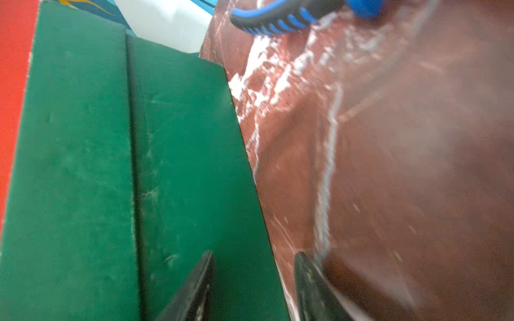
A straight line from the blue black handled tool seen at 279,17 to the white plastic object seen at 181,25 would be 19 cm long.
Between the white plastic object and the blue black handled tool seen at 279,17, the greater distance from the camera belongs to the white plastic object.
